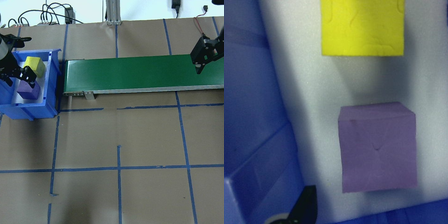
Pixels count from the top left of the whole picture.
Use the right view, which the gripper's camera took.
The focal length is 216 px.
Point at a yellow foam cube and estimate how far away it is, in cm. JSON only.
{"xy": [362, 27], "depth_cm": 14.7}
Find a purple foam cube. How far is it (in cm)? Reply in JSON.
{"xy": [377, 147], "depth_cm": 16.5}
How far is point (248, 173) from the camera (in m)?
0.143
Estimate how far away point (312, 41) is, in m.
0.209
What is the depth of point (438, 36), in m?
0.212
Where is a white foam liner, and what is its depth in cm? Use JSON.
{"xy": [288, 70], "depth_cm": 21.3}
